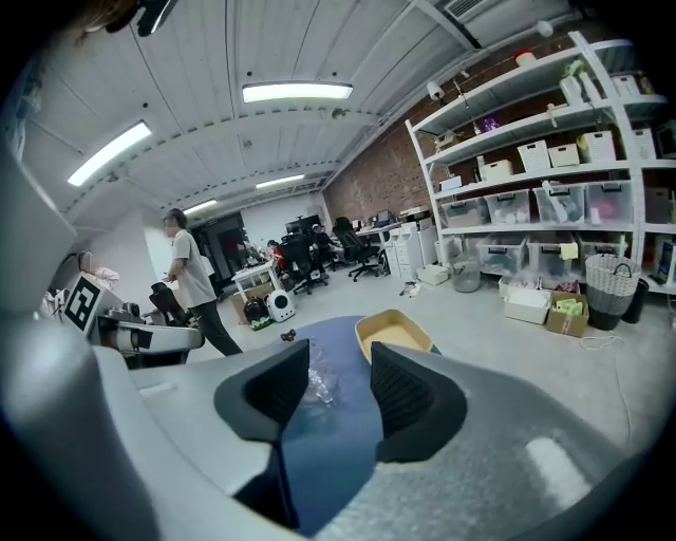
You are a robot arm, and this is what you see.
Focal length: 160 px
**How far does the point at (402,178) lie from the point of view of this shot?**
The point at (402,178) lies at roughly 2513mm from the camera.

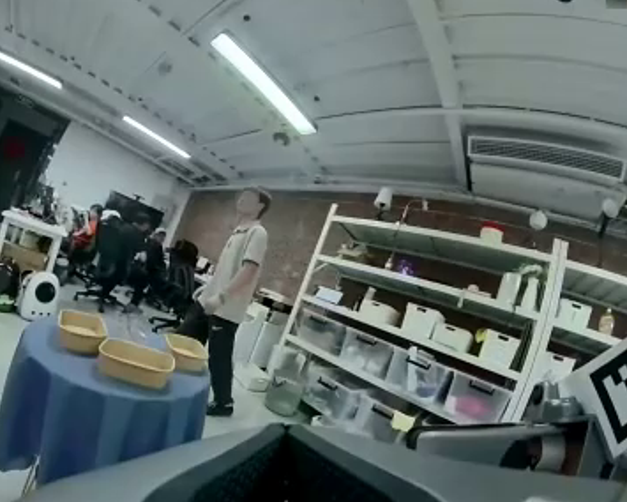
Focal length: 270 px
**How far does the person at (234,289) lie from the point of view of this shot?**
The person at (234,289) lies at roughly 1461mm from the camera.

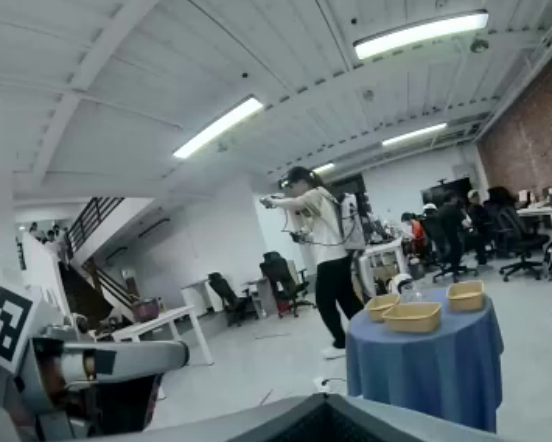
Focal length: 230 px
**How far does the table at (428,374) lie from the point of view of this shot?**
The table at (428,374) lies at roughly 423mm from the camera.

